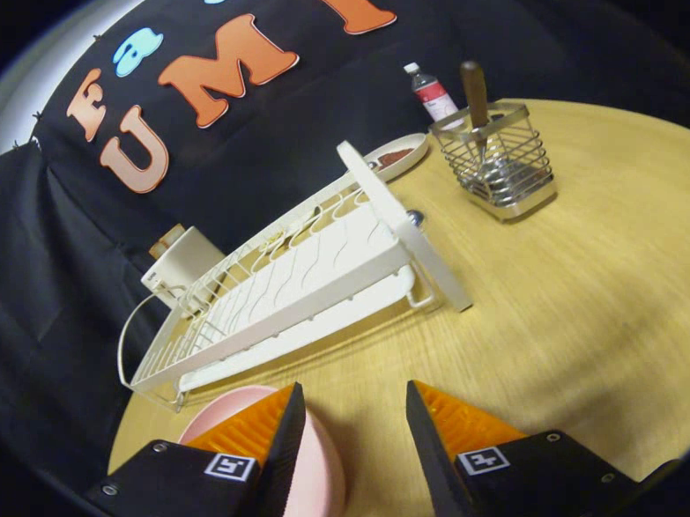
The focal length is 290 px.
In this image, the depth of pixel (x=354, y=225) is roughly 42.6 centimetres.
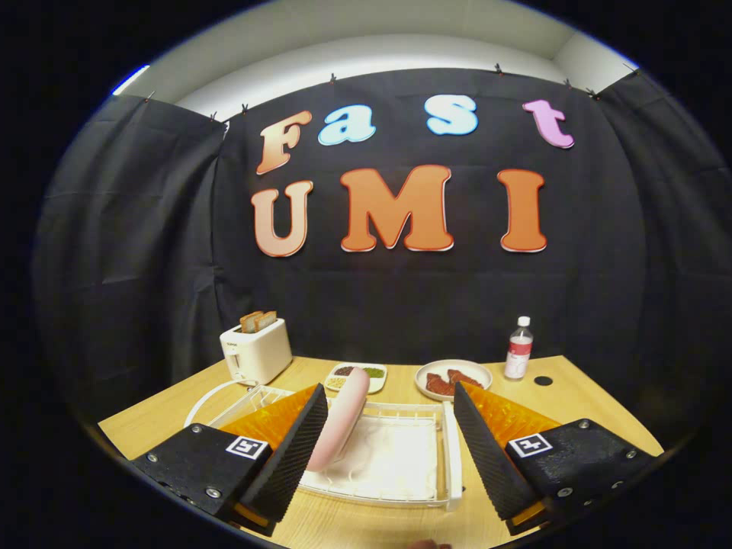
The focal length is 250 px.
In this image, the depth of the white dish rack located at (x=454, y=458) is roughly 19.0 centimetres.
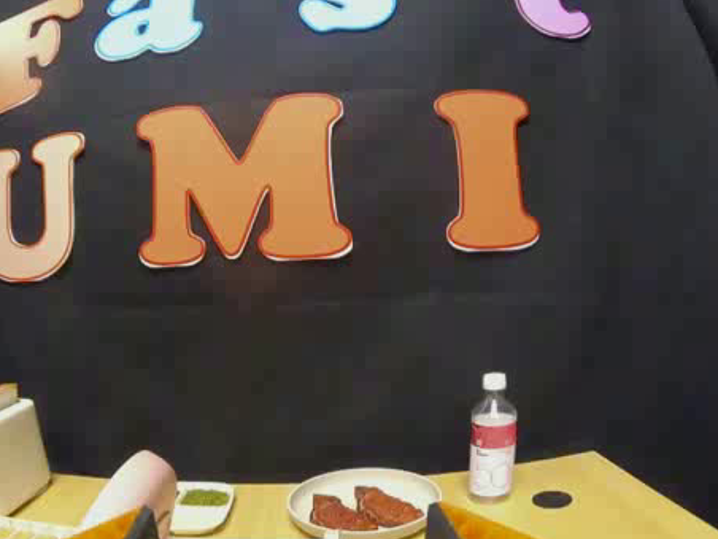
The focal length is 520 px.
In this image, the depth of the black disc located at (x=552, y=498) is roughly 59.6 centimetres.
